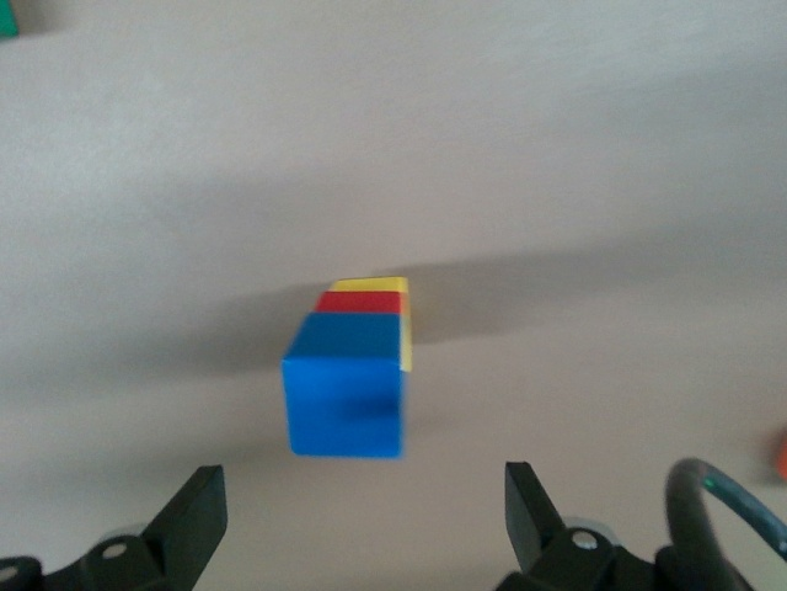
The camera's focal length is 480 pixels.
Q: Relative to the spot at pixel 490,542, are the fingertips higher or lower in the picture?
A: higher
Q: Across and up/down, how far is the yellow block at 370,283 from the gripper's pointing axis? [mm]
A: 5 left / 50 up
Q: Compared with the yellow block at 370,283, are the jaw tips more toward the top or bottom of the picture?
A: bottom
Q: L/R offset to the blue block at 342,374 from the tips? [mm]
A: 11 left
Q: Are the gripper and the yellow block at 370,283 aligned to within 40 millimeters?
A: no
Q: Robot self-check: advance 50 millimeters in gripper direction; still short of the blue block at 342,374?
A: no
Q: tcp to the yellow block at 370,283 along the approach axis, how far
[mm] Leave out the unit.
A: 167
